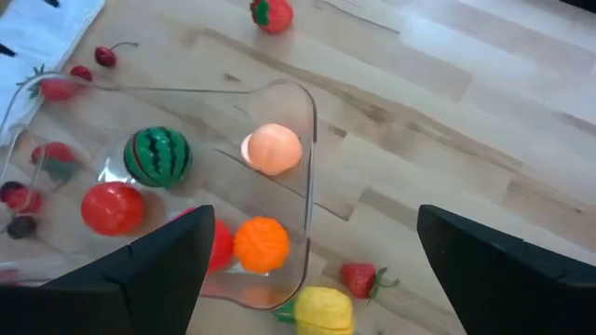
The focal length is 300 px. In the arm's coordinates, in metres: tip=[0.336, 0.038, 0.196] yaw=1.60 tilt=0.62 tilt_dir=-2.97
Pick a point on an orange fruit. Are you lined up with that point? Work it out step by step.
Orange fruit: pixel (261, 244)
Spot straight below the gripper: (329, 235)
Gap right in the image ≈ -0.061 m
Gap up in the image ≈ -0.008 m
Image right, in the arm's axes = (cos(yaw), sin(yaw)) = (cos(1.60), sin(1.60)) = (-0.029, 1.000)
Image up, in the arm's axes = (-sin(yaw), cos(yaw)) = (-1.000, -0.029)
Move = gap right · image right + gap up · image up = -0.061 · (-0.029, 1.000) + (-0.008) · (-1.000, -0.029) = (0.010, -0.061) m
Goal = tip + move = (0.336, 0.038) + (0.010, -0.061) = (0.346, -0.023) m
Length of the move = √(0.010² + (-0.061)²) = 0.062 m
Lined up (within 0.02 m)? 0.062 ≥ 0.02, so no
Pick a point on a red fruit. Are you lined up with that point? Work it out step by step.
Red fruit: pixel (112, 209)
Spot straight below the gripper: (329, 235)
Gap right in the image ≈ -0.202 m
Gap up in the image ≈ 0.023 m
Image right, in the arm's axes = (cos(yaw), sin(yaw)) = (cos(1.60), sin(1.60)) = (-0.029, 1.000)
Image up, in the arm's axes = (-sin(yaw), cos(yaw)) = (-1.000, -0.029)
Move = gap right · image right + gap up · image up = -0.202 · (-0.029, 1.000) + 0.023 · (-1.000, -0.029) = (-0.017, -0.203) m
Goal = tip + move = (0.336, 0.038) + (-0.017, -0.203) = (0.319, -0.165) m
Length of the move = √((-0.017)² + (-0.203)²) = 0.204 m
Lined up (within 0.02 m)? 0.204 ≥ 0.02, so no
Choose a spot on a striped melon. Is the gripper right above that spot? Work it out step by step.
Striped melon: pixel (156, 156)
Spot straight below the gripper: (329, 235)
Gap right in the image ≈ -0.156 m
Gap up in the image ≈ 0.070 m
Image right, in the arm's axes = (cos(yaw), sin(yaw)) = (cos(1.60), sin(1.60)) = (-0.029, 1.000)
Image up, in the arm's axes = (-sin(yaw), cos(yaw)) = (-1.000, -0.029)
Move = gap right · image right + gap up · image up = -0.156 · (-0.029, 1.000) + 0.070 · (-1.000, -0.029) = (-0.065, -0.158) m
Goal = tip + move = (0.336, 0.038) + (-0.065, -0.158) = (0.271, -0.120) m
Length of the move = √((-0.065)² + (-0.158)²) = 0.171 m
Lined up (within 0.02 m)? 0.171 ≥ 0.02, so no
